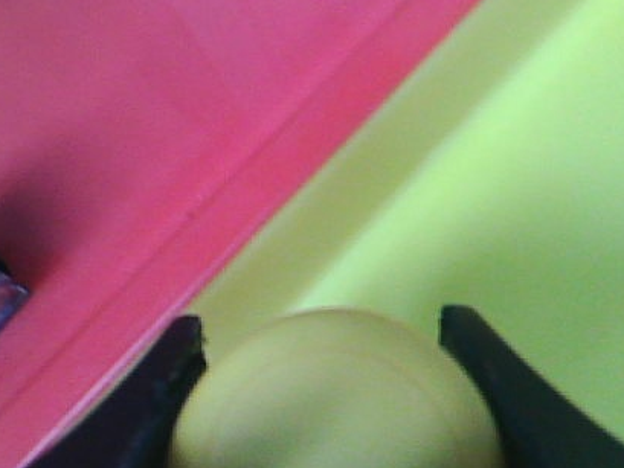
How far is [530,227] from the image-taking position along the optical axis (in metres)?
0.190

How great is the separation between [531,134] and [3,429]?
14.4 centimetres

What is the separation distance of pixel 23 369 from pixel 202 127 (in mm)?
80

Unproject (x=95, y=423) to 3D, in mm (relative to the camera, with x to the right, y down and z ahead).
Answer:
(-24, 21, 85)

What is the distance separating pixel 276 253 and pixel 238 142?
0.146 feet

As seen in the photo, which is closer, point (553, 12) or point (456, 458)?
point (456, 458)

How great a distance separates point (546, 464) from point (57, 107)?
192 millimetres

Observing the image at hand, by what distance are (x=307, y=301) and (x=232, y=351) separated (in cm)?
10.2

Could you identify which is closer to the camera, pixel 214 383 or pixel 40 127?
pixel 214 383

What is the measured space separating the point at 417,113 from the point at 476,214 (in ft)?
0.103

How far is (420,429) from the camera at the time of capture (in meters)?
0.083

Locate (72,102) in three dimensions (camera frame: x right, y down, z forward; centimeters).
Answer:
(-7.2, -4.0, 22.5)

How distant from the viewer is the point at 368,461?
0.083 metres

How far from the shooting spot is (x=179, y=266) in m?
0.170

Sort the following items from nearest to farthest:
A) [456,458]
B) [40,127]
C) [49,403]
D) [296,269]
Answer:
[456,458]
[49,403]
[296,269]
[40,127]

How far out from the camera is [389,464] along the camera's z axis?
82 millimetres

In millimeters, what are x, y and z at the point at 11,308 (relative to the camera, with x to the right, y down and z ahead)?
(-80, 19, 203)

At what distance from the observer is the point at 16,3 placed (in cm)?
24.0

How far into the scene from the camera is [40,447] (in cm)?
16.7

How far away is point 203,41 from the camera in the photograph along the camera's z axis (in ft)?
0.724

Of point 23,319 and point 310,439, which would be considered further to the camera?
point 23,319

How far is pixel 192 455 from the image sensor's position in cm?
8.5

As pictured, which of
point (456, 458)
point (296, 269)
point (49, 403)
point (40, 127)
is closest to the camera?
point (456, 458)
